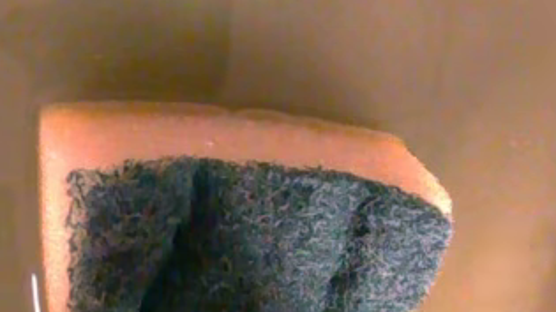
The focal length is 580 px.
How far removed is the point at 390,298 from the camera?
0.285ft

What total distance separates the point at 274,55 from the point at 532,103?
4.5cm

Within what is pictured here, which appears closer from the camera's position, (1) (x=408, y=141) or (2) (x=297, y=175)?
(2) (x=297, y=175)

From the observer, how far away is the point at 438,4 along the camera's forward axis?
9.7 cm

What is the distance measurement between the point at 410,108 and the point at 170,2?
0.139ft

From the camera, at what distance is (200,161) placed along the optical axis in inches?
2.94

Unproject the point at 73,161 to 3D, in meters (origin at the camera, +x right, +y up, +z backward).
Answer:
(-0.027, -0.001, -0.072)

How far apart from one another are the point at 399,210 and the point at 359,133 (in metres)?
0.017

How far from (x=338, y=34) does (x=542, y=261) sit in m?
0.057

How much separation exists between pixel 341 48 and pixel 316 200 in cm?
2.8

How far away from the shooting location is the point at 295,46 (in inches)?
3.63

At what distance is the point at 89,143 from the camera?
0.244 feet

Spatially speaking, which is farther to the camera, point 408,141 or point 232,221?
point 408,141

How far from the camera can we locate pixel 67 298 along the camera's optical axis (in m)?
0.075

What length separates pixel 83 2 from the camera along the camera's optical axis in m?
0.083

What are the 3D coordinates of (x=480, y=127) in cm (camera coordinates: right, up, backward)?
(3.3, 0.5, -10.2)

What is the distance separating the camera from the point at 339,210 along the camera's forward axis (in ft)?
0.265

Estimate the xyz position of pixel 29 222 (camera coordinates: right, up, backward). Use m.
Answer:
(-0.040, -0.011, -0.086)

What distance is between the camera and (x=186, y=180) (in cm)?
7.4

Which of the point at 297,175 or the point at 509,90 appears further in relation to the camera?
the point at 509,90

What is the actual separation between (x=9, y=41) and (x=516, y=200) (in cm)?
8.8
